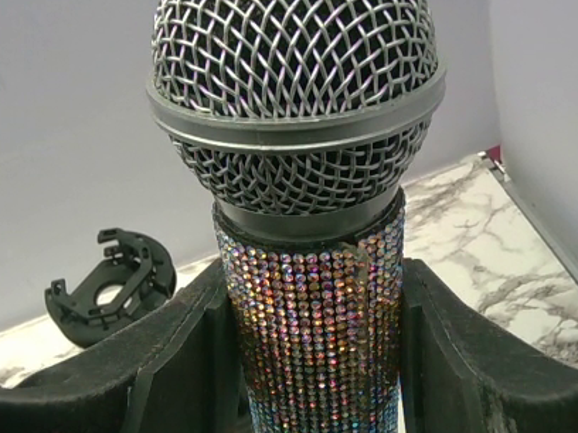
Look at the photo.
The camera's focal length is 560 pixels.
Q: how much farther is pixel 471,296 compared to pixel 182,81
A: 52.8 cm farther.
Q: Let me know the depth of pixel 174,98.
A: 8.7 cm.
Q: distance from camera to pixel 78,295?
A: Its depth is about 50.2 cm.
